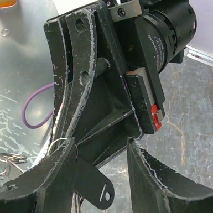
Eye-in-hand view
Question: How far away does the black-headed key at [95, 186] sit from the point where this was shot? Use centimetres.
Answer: 16.3 centimetres

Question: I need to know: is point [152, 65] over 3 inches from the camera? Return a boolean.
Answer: true

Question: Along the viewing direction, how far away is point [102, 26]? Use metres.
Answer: 0.151 metres

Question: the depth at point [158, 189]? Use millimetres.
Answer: 70 millimetres

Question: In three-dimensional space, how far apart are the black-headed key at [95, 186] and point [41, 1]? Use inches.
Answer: 27.0 inches

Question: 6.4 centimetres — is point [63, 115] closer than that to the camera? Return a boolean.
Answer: false

